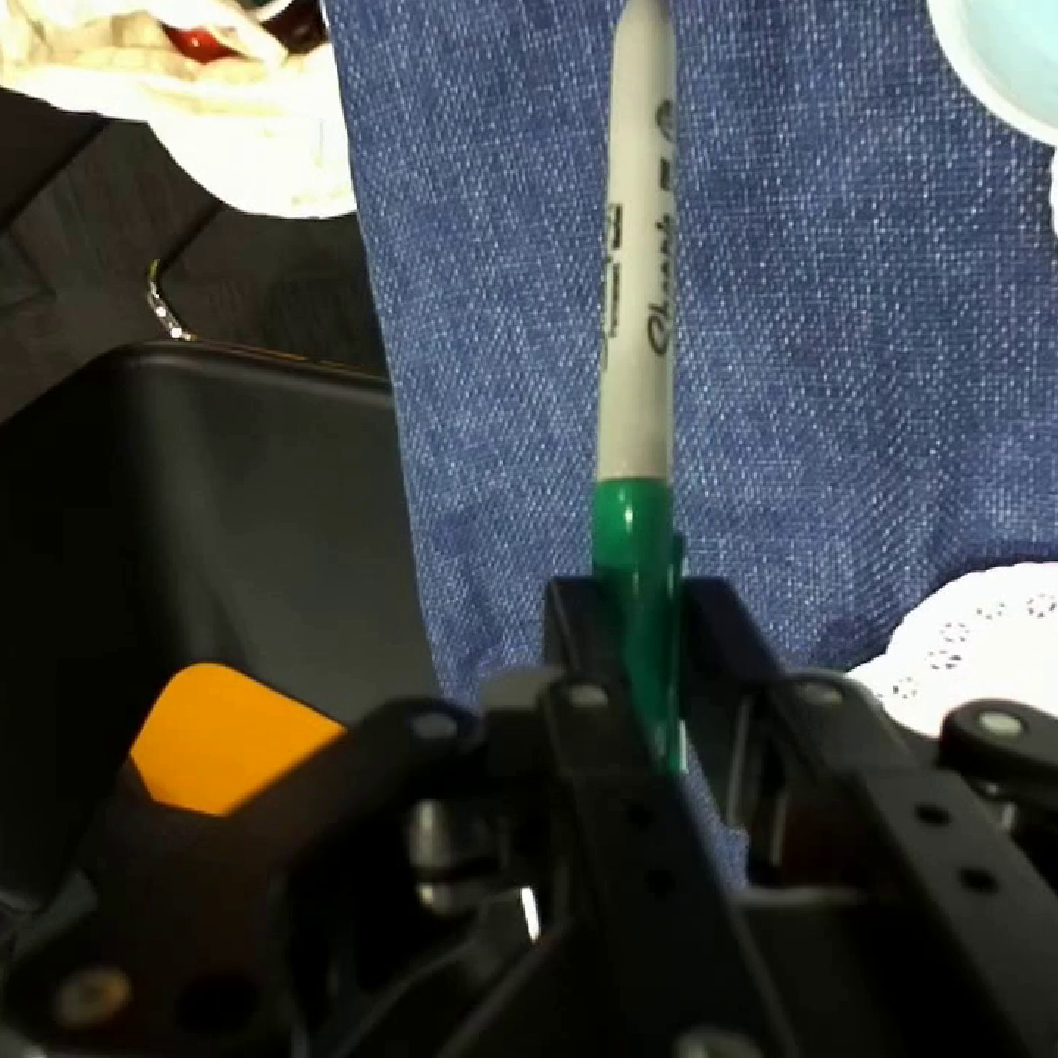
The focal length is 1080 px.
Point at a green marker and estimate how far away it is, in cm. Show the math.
Pixel: (631, 516)
Opposite edges: (600, 385), (672, 385)
Size in the image = 672 - 600 = 72 px
Actual size: about 1.1 cm
Depth = focal length * actual size / size in the image = 1080 * 1.1 / 72 = 16.5 cm
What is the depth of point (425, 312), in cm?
46.9
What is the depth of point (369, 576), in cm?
97.1
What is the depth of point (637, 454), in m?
0.167
